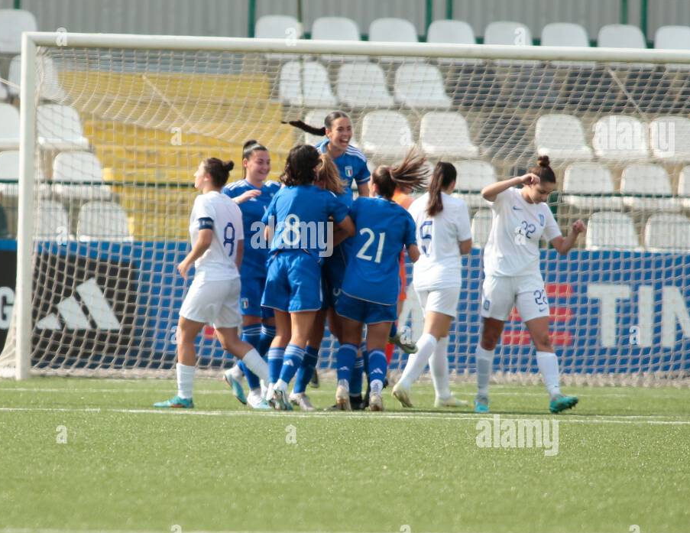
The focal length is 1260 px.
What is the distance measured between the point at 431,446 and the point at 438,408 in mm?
2514

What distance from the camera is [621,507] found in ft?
14.9

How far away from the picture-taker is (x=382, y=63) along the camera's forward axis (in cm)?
1652

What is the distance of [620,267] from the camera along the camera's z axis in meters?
12.1

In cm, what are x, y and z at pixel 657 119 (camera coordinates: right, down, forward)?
(357, -168, 1464)

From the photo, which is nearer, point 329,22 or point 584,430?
point 584,430

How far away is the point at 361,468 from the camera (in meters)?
5.34

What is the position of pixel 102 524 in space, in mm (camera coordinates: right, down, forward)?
(-764, 815, 3960)

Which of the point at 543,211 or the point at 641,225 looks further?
the point at 641,225

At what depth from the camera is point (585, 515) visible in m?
4.37

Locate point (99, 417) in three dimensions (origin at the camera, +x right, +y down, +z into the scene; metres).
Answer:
(-1.42, 0.88, 7.26)

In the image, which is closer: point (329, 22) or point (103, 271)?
point (103, 271)

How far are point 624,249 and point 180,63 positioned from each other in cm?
477

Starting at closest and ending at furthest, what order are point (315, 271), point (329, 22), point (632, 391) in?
point (315, 271) → point (632, 391) → point (329, 22)

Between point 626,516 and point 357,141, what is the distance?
1016 cm

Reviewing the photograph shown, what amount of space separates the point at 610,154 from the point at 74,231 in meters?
6.15

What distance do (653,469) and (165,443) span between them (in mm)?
2258

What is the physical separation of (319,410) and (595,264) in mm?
4744

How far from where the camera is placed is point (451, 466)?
5.50 m

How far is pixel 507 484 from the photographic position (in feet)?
16.5

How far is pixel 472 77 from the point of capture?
14529 millimetres

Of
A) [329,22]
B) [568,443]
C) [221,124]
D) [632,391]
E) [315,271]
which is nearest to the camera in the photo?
[568,443]

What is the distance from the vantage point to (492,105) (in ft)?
50.8
